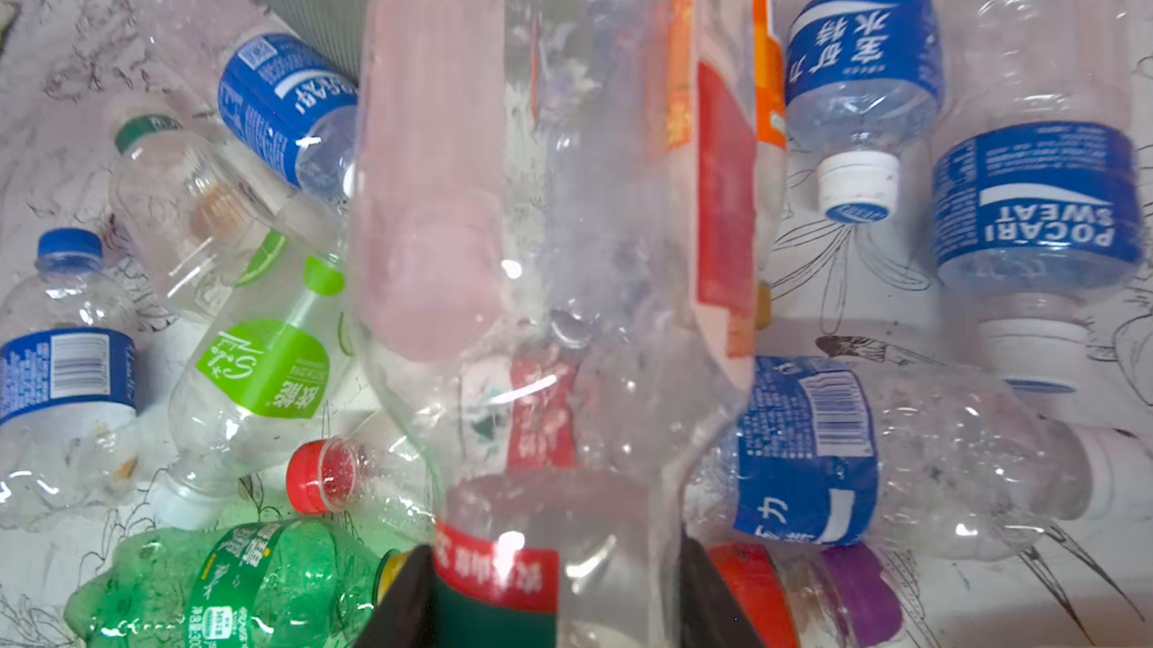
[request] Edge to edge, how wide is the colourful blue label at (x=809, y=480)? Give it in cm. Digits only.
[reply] 4.7
